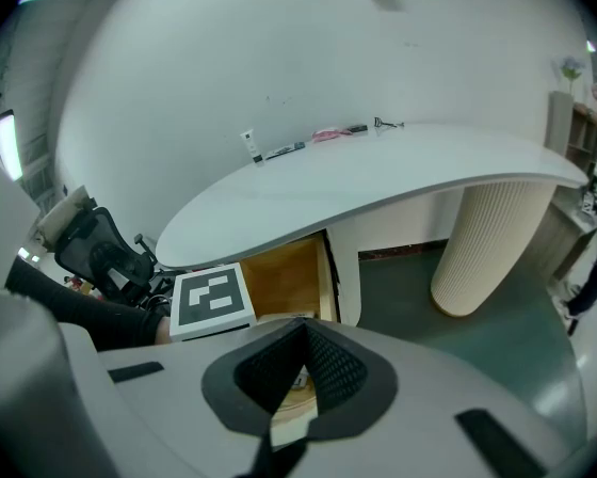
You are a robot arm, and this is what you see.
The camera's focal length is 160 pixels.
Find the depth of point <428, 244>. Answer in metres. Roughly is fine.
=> 0.80
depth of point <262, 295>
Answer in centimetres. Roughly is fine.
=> 40
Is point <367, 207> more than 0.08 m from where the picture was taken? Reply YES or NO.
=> YES
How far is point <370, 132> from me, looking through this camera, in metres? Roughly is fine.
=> 0.44
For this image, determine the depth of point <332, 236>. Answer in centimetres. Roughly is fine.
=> 30
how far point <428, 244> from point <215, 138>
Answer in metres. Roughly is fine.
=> 1.25
